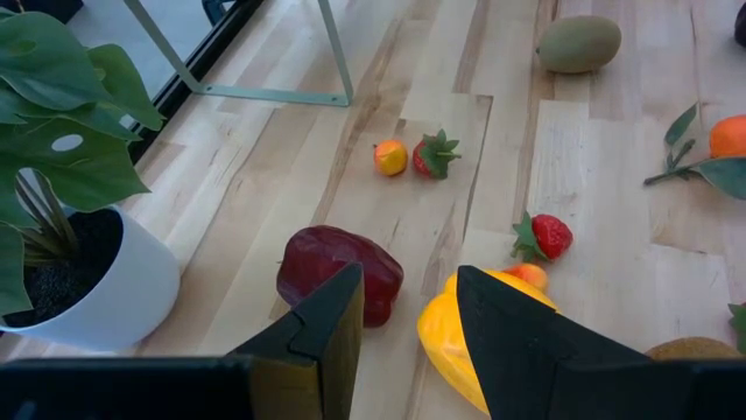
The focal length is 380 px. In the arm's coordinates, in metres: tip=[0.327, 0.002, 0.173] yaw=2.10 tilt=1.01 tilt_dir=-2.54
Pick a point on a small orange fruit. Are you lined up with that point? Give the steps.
Small orange fruit: at (389, 158)
Where the gripper would land if it went straight down: (423, 400)
Offset right in the image ≈ -0.014 m
Offset up in the image ≈ 0.186 m
Image right, in the arm's axes = (cos(yaw), sin(yaw)) = (cos(2.10), sin(2.10)) = (-0.505, 0.863)
Image up, in the arm's axes = (-sin(yaw), cos(yaw)) = (-0.863, -0.505)
Move = offset right × image right + offset up × image up = -0.014 × (-0.505, 0.863) + 0.186 × (-0.863, -0.505) = (-0.153, -0.106) m
Goal = tip + move = (0.327, 0.002) + (-0.153, -0.106) = (0.174, -0.104) m
Length of the move = √((-0.153)² + (-0.106)²) = 0.186 m
Lined up (within 0.02 m)? 0.186 ≥ 0.02, so no
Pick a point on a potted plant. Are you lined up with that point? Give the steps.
Potted plant: at (89, 272)
Where the gripper would land if it went straight down: (423, 400)
Offset right in the image ≈ -0.216 m
Offset up in the image ≈ 0.069 m
Image right, in the arm's axes = (cos(yaw), sin(yaw)) = (cos(2.10), sin(2.10)) = (-0.505, 0.863)
Image up, in the arm's axes = (-sin(yaw), cos(yaw)) = (-0.863, -0.505)
Move = offset right × image right + offset up × image up = -0.216 × (-0.505, 0.863) + 0.069 × (-0.863, -0.505) = (0.050, -0.221) m
Goal = tip + move = (0.327, 0.002) + (0.050, -0.221) = (0.377, -0.219) m
Length of the move = √(0.050² + (-0.221)²) = 0.227 m
Lined up (within 0.02 m)? 0.227 ≥ 0.02, so no
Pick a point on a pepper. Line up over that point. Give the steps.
Pepper: at (322, 246)
Where the gripper would land if it went straight down: (423, 400)
Offset right in the image ≈ -0.057 m
Offset up in the image ≈ 0.080 m
Image right, in the arm's axes = (cos(yaw), sin(yaw)) = (cos(2.10), sin(2.10)) = (-0.505, 0.863)
Image up, in the arm's axes = (-sin(yaw), cos(yaw)) = (-0.863, -0.505)
Move = offset right × image right + offset up × image up = -0.057 × (-0.505, 0.863) + 0.080 × (-0.863, -0.505) = (-0.040, -0.090) m
Goal = tip + move = (0.327, 0.002) + (-0.040, -0.090) = (0.287, -0.088) m
Length of the move = √((-0.040)² + (-0.090)²) = 0.098 m
Lined up already (within 0.02 m)? 0.098 ≥ 0.02, so no
